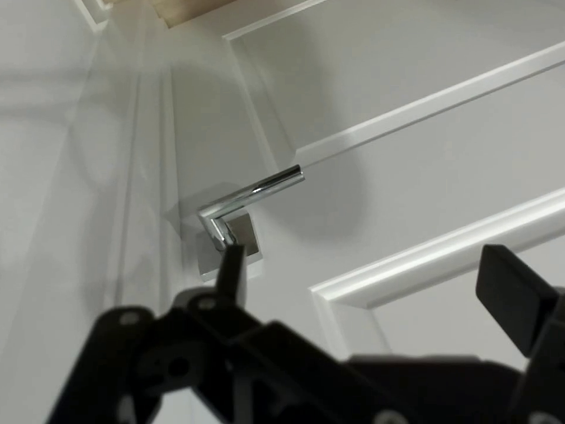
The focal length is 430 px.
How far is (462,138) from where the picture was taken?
0.588 metres

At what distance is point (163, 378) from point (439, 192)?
1.638 feet

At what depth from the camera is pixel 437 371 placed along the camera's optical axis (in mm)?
93

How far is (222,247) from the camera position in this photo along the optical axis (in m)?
0.450

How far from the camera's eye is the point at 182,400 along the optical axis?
1.181 ft

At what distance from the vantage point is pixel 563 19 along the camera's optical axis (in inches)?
25.61

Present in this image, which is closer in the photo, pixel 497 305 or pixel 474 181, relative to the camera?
pixel 497 305

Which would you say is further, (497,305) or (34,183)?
(34,183)

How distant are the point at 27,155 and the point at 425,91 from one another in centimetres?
55.0

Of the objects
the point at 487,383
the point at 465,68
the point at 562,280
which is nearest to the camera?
the point at 487,383

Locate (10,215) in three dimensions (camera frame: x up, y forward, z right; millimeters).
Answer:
(-3, 455, -287)

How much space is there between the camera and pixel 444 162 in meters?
0.573

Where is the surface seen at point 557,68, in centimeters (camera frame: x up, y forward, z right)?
(20.1, 60.6, 38.3)

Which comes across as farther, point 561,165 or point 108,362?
point 561,165

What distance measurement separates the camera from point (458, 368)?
0.094 meters

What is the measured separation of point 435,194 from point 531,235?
0.116m

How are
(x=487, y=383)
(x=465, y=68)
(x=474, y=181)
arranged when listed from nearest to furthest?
(x=487, y=383) < (x=474, y=181) < (x=465, y=68)

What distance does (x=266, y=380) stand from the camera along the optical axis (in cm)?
8.7

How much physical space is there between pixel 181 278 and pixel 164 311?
73 millimetres

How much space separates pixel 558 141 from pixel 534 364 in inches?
21.89

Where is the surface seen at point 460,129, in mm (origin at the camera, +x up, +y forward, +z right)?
(114, 598, 245)

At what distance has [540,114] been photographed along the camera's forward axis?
1.856 feet

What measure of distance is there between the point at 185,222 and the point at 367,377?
481mm
